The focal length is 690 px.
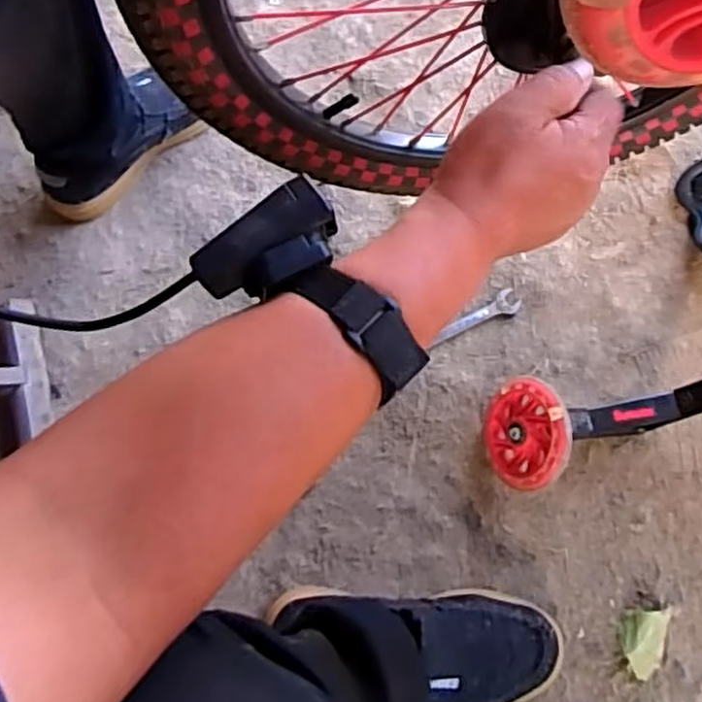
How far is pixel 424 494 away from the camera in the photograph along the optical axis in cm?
75.8

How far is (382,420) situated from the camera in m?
0.78

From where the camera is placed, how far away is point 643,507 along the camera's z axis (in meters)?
0.73

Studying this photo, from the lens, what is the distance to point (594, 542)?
28.67 inches

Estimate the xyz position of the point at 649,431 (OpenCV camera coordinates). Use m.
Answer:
(0.326, 0.087, 0.742)

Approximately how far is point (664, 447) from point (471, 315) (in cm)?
25.5

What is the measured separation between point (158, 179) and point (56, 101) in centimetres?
19.8

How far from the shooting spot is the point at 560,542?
733 millimetres

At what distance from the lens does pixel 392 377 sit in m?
0.32

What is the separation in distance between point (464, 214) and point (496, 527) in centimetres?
48.1

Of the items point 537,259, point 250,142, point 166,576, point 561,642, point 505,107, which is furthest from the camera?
point 537,259

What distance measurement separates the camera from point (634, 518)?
733 mm

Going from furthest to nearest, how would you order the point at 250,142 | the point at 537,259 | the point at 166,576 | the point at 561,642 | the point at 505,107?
the point at 537,259
the point at 561,642
the point at 250,142
the point at 505,107
the point at 166,576

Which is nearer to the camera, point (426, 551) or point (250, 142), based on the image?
point (250, 142)

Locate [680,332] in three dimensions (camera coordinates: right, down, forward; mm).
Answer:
(384, -20, 769)

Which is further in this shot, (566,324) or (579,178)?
(566,324)

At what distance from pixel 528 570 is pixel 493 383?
18.9 cm

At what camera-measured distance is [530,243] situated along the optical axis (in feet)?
1.21

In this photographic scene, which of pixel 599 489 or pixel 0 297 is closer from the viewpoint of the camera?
pixel 599 489

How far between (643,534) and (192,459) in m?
0.60

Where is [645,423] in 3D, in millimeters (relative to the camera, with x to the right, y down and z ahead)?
(310, 76, 713)

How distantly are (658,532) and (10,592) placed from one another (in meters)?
0.65

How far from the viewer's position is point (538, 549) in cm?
73.6
